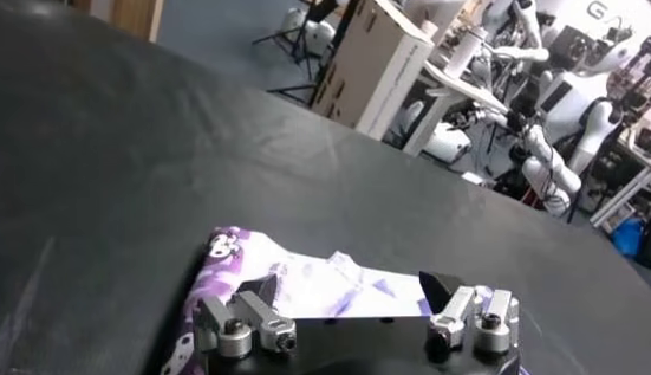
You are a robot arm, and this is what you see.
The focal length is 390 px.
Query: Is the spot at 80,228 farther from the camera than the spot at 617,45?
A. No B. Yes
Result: A
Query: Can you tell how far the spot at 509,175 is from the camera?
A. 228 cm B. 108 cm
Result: A
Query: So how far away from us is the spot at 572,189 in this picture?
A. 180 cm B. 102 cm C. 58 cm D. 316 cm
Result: A
